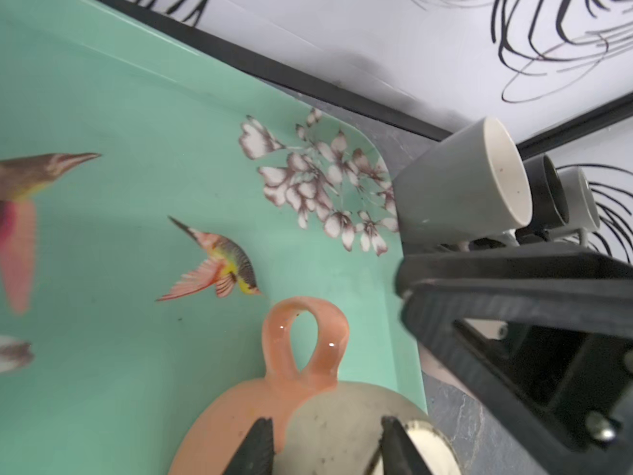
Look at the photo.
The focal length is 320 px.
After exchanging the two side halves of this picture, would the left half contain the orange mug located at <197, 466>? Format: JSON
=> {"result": "no"}
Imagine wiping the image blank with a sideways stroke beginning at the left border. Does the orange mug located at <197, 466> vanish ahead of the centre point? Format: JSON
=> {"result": "yes"}
